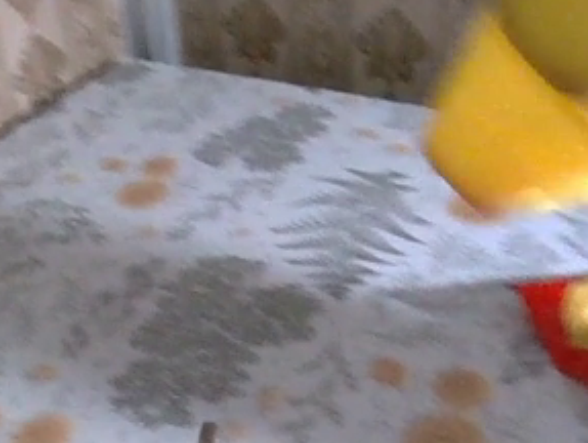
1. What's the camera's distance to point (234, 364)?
roughly 17.3 inches
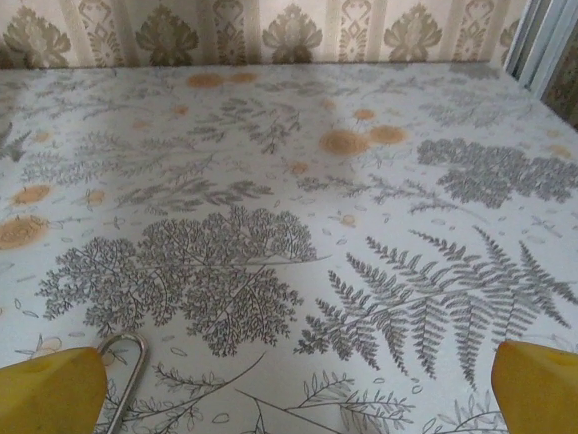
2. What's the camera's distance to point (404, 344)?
roughly 7.5 inches
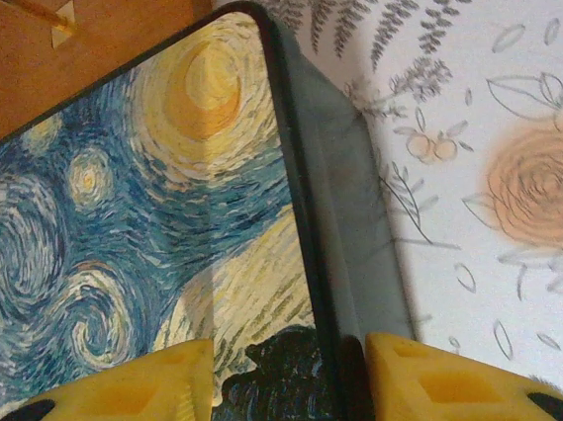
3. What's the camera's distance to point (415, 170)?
roughly 6.1 inches
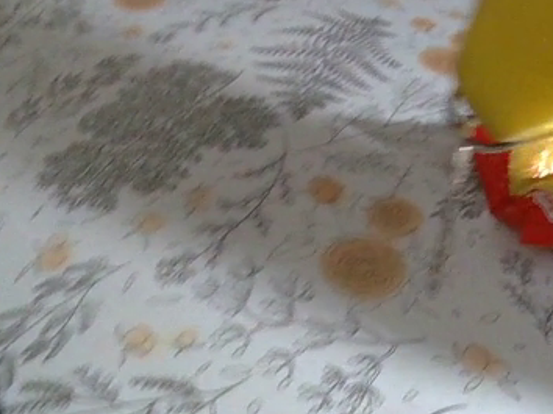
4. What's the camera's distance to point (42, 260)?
roughly 10.9 inches
